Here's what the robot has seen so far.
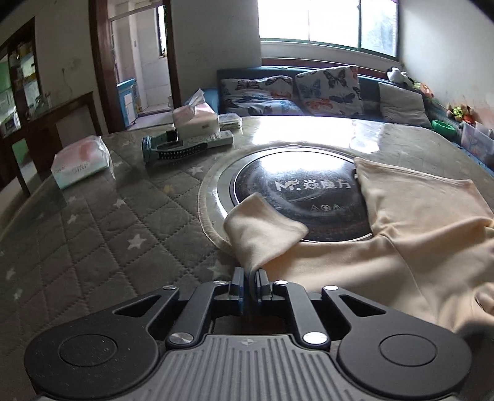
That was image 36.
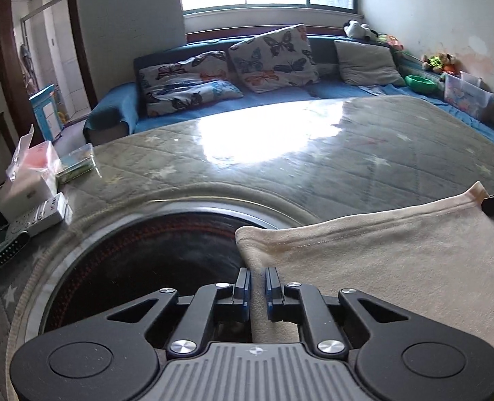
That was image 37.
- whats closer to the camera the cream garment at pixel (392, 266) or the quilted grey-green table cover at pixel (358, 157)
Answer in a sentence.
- The nearer to the camera, of the cream garment at pixel (392, 266) and the quilted grey-green table cover at pixel (358, 157), is the cream garment.
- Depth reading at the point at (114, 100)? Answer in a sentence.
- Looking through the camera, the point at (114, 100) is about 45.0 in away.
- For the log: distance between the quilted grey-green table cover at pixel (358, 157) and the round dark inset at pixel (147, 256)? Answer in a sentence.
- From the quilted grey-green table cover at pixel (358, 157) to the round dark inset at pixel (147, 256) it is 9.9 in.
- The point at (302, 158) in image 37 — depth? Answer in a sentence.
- The camera sees the point at (302, 158) in image 37 at a depth of 11.1 in.
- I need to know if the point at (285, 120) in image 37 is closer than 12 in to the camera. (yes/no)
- No.
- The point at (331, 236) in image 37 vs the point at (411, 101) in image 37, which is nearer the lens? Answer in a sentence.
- In the depth comparison of the point at (331, 236) in image 37 and the point at (411, 101) in image 37, the closer one is the point at (331, 236) in image 37.
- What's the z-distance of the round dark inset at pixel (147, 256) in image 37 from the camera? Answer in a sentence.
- Looking through the camera, the round dark inset at pixel (147, 256) in image 37 is about 7.6 in away.
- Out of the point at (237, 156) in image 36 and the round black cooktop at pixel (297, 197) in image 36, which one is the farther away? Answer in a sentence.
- Of the point at (237, 156) in image 36 and the round black cooktop at pixel (297, 197) in image 36, the one farther from the camera is the point at (237, 156) in image 36.
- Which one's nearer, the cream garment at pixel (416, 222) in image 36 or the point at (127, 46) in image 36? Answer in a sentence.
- Out of the cream garment at pixel (416, 222) in image 36 and the point at (127, 46) in image 36, closest to the camera is the cream garment at pixel (416, 222) in image 36.
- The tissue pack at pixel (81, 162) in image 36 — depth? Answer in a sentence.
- The scene depth at the tissue pack at pixel (81, 162) in image 36 is 13.7 in.
